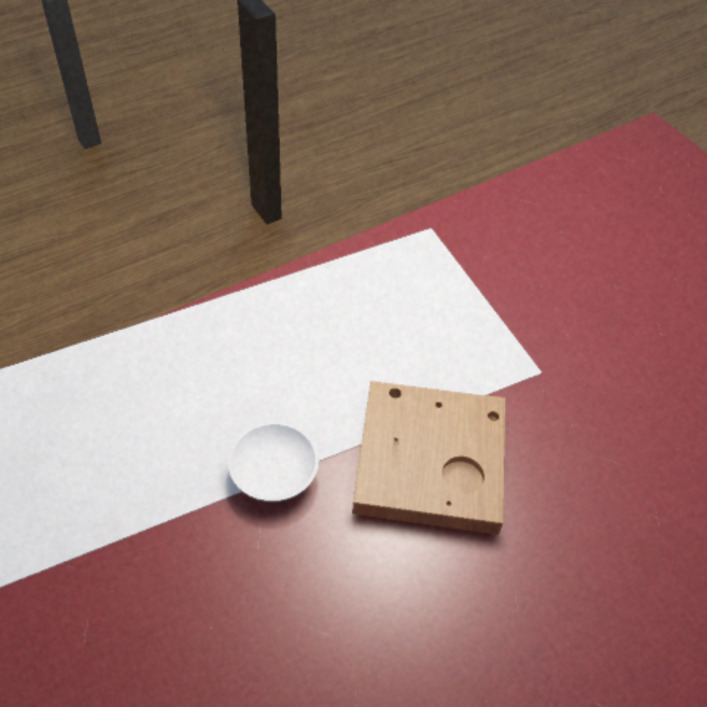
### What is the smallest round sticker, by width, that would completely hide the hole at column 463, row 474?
1.5 inches

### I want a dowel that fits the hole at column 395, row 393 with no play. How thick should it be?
0.5 inches

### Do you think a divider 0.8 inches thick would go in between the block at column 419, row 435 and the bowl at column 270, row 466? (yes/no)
yes

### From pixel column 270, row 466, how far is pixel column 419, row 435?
5.7 inches

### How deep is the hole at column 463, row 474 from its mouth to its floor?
0.4 inches

